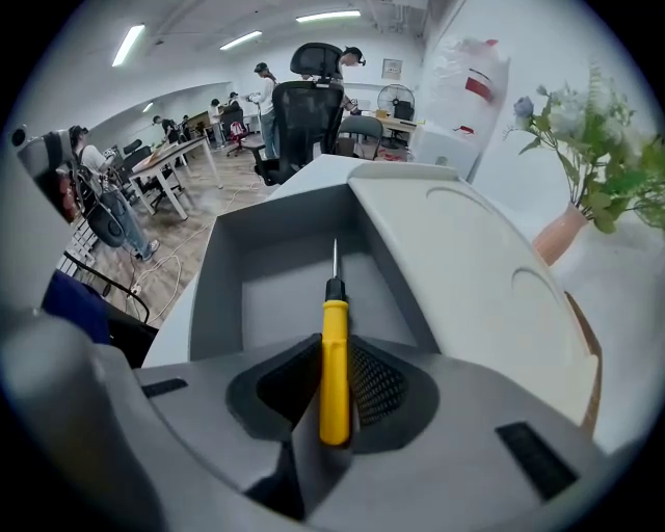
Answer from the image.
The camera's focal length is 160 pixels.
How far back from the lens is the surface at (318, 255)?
16.6 cm

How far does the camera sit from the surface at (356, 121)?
120.6 cm

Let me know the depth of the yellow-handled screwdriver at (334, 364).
9.6 cm

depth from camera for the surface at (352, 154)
130.9 cm

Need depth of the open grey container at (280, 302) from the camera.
13.8 cm

